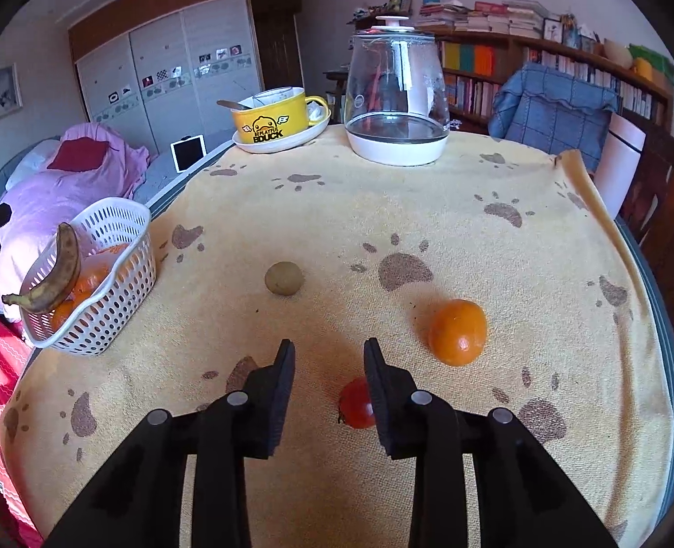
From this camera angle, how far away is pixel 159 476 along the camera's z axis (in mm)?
43

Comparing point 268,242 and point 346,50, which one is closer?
point 268,242

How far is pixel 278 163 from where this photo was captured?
1.242 ft

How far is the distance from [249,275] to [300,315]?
0.066 metres

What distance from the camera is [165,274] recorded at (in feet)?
0.784

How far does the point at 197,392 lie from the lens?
15.7cm

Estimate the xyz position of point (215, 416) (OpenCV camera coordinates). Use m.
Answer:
(-0.036, 0.042, 0.067)

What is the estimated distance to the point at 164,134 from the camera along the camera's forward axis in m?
2.661

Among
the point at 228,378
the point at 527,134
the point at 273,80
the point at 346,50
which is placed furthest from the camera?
the point at 273,80

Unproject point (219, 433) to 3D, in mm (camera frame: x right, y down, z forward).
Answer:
(-32, 44, 61)

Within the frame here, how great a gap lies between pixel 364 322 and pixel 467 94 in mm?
1688

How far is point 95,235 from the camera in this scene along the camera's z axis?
9.06 inches

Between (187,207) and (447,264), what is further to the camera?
(187,207)

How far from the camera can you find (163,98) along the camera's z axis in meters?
2.370

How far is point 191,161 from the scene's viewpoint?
1.136 meters

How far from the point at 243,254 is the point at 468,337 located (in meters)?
0.202

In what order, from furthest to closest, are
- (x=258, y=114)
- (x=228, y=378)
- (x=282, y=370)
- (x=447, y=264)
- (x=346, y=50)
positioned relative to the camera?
(x=346, y=50) > (x=258, y=114) > (x=447, y=264) > (x=228, y=378) > (x=282, y=370)

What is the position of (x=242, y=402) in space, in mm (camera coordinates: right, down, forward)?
(-30, 40, 75)

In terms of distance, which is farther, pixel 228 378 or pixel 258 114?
pixel 258 114

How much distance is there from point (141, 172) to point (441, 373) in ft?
7.243

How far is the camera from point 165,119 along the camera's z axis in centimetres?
255.7

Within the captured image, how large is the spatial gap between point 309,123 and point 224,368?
41.9 cm

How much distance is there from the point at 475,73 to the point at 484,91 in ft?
0.411
